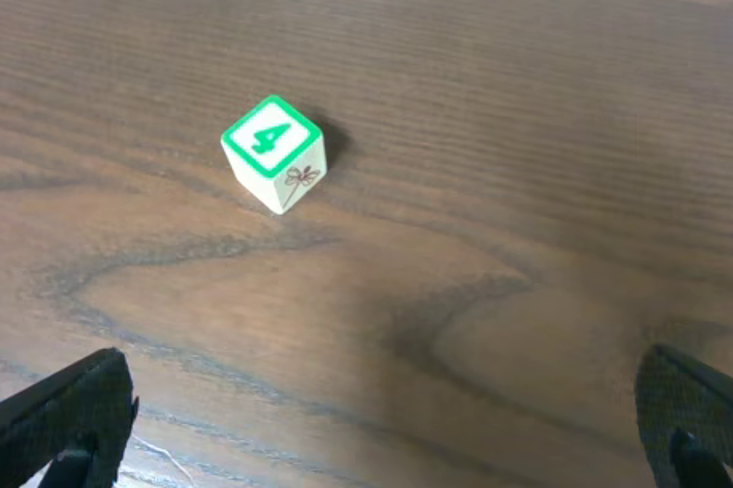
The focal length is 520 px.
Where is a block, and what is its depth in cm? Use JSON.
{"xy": [272, 143], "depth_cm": 19.9}
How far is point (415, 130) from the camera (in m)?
0.238
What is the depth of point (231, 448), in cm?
17.9
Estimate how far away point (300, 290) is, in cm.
20.4
